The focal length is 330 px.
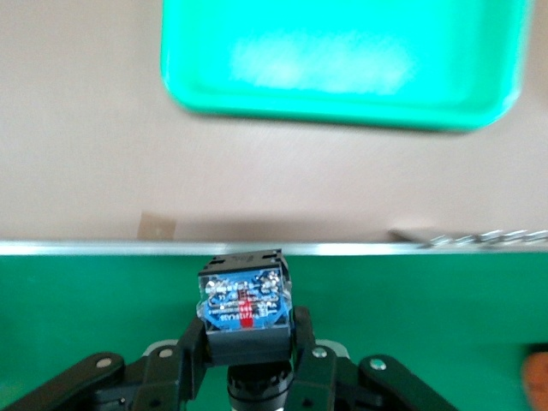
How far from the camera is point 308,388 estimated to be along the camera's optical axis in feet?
0.301

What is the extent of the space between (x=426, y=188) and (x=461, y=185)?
0.028 meters

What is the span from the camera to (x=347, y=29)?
0.829ft

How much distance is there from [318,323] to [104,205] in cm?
19.3

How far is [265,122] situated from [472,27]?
0.569ft

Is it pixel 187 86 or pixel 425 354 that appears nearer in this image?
pixel 425 354

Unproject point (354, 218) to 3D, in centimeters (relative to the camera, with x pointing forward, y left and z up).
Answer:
(26.8, -6.3, -1.0)

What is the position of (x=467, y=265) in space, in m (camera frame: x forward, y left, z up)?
(0.199, -0.116, -0.036)

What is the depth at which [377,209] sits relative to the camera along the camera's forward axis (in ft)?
0.875

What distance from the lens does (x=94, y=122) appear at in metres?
0.263

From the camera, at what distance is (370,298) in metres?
0.202

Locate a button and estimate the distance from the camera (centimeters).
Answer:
(245, 309), 12.6 centimeters

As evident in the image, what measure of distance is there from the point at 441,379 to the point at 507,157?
177 millimetres

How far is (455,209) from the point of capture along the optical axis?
266 mm

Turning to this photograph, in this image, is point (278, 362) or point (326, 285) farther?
point (326, 285)

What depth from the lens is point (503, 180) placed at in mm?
263

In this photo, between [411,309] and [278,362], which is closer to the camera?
[278,362]

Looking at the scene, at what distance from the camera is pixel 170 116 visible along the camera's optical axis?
0.262 meters

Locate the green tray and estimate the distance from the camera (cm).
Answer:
(342, 61), 25.5 cm
